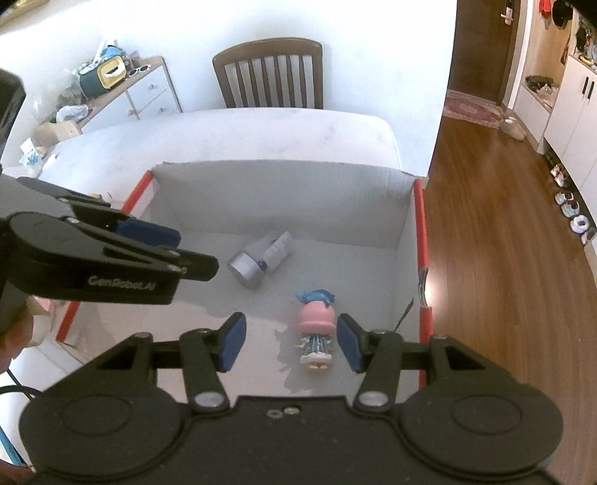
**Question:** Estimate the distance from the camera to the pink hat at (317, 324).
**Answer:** 23.8 cm.

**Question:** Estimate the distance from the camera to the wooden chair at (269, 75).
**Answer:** 102.1 cm.

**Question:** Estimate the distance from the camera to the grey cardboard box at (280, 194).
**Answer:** 27.6 cm.

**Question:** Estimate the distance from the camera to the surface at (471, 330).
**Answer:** 94.4 cm.

